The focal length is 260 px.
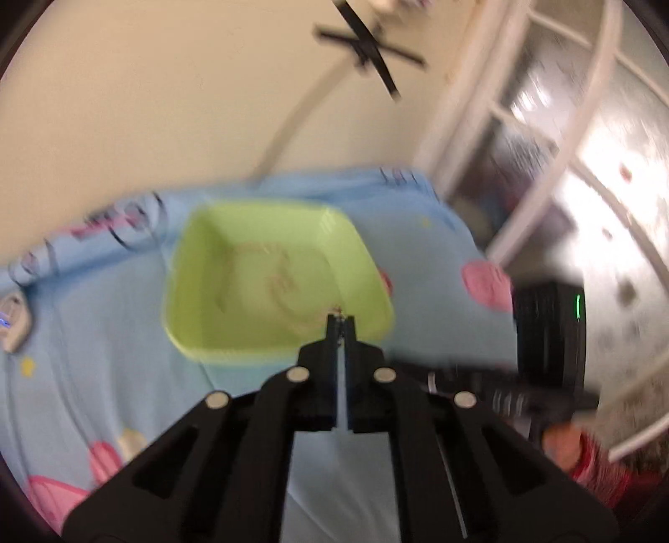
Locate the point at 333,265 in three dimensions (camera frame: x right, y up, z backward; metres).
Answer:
(-0.005, 0.000, -0.289)

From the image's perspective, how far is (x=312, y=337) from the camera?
23.1cm

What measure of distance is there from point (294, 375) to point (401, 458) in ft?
0.137

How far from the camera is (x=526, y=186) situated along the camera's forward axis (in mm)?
408

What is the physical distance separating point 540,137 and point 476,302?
0.374 m

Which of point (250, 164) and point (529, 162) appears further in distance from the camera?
point (529, 162)

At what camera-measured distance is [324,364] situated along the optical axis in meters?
0.085

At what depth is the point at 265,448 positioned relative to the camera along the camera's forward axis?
4.7 cm

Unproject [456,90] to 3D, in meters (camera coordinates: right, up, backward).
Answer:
(0.246, 0.362, -0.402)

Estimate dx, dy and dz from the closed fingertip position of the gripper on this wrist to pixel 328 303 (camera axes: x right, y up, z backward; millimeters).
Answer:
(-9, -4, -131)

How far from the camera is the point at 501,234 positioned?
45.6 cm

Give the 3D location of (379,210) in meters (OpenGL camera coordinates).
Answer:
(0.068, 0.089, -0.408)

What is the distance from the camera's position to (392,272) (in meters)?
0.322

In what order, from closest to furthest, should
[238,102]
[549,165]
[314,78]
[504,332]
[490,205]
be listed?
[238,102] < [314,78] < [504,332] < [549,165] < [490,205]

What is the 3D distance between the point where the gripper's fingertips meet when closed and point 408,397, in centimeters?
6.8

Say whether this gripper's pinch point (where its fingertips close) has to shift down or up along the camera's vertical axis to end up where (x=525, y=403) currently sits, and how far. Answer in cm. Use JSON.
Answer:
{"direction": "down", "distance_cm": 4.2}

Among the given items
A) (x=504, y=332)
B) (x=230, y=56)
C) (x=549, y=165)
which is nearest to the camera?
(x=230, y=56)

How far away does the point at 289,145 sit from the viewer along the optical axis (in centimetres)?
32.4

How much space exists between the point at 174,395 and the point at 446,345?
271 mm

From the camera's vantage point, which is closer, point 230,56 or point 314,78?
point 230,56

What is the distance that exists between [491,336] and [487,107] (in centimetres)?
46.2

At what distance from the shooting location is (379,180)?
437 mm

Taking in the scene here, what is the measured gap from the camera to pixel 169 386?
0.157 meters

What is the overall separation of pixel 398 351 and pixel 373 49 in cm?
39.2

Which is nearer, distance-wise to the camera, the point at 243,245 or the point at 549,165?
the point at 243,245

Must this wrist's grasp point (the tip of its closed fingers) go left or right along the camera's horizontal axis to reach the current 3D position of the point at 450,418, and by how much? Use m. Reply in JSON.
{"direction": "right", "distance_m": 0.033}

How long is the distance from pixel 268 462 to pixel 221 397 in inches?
1.09
